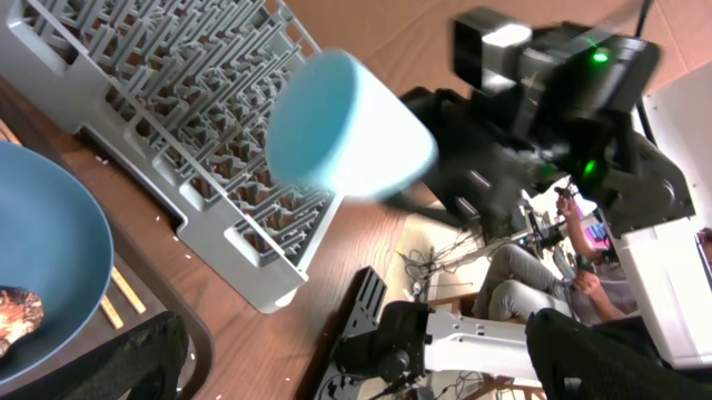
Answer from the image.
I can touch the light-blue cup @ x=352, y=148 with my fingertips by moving 3 millimeters to the left, 18 millimeters up and 96 millimeters forward.
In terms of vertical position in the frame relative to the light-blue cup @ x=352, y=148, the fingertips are further down.
